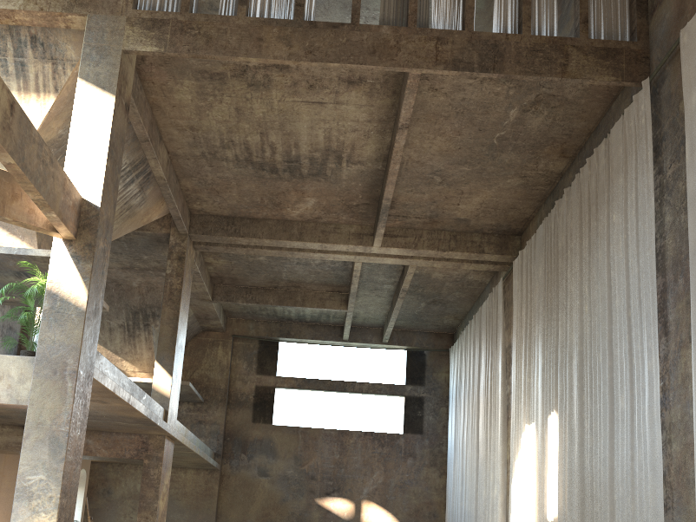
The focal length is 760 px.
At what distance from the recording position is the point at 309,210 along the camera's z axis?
18.4 metres

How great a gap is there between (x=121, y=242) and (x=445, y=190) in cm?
834

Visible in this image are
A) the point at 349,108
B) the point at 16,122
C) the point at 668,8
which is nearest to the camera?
the point at 16,122

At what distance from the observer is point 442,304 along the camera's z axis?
80.9 feet

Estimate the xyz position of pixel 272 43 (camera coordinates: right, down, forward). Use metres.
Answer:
(-1.15, -3.26, 12.13)

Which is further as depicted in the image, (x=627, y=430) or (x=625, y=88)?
(x=625, y=88)

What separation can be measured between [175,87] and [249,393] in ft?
49.8

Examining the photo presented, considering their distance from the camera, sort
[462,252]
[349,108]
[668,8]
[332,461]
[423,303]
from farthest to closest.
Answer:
1. [332,461]
2. [423,303]
3. [462,252]
4. [349,108]
5. [668,8]

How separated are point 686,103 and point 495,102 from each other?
395 centimetres

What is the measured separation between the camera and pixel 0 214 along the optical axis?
10.2 metres

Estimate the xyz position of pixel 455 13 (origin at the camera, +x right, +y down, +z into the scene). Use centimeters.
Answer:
(169, -388, 1289)

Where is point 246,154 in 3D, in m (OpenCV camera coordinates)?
(-2.10, -2.15, 16.06)

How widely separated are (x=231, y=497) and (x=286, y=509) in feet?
6.53

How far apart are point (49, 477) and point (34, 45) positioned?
22.9 feet

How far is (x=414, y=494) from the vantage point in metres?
25.9

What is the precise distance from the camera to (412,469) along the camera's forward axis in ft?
86.2

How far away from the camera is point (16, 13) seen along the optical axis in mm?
12247

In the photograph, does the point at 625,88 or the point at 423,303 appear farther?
the point at 423,303

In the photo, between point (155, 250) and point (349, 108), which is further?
point (155, 250)

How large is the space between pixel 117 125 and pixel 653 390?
8640 millimetres

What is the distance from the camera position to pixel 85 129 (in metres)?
11.5

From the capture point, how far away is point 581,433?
12804 mm

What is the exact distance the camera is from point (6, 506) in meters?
18.3
